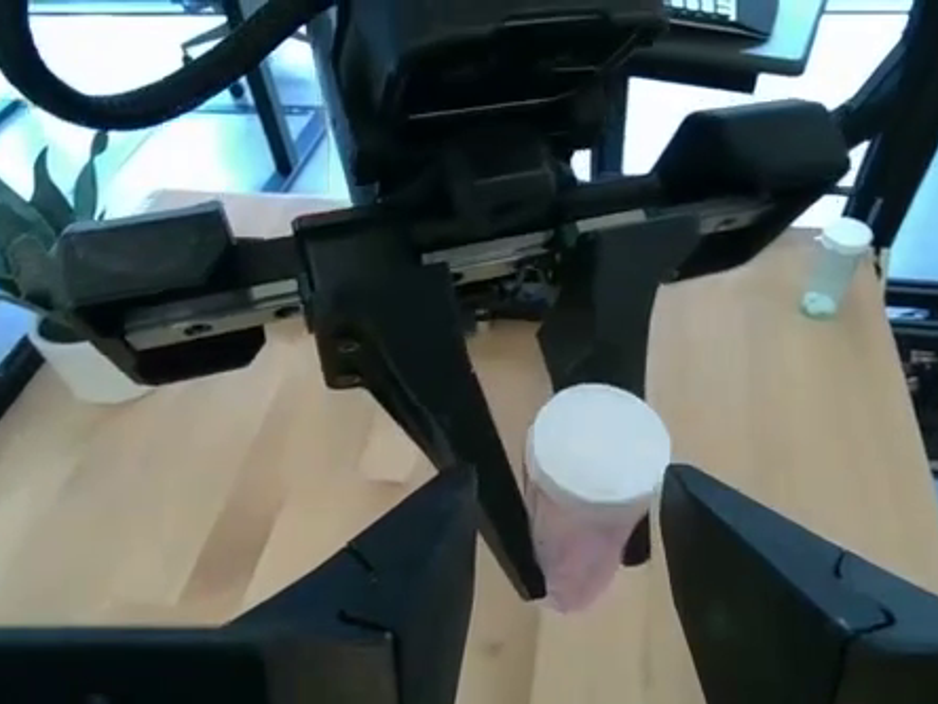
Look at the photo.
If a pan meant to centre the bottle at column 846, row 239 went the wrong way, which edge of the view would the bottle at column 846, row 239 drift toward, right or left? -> right
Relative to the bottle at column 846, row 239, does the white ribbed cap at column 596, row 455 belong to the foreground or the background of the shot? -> the foreground
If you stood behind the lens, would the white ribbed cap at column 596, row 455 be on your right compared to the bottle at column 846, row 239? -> no
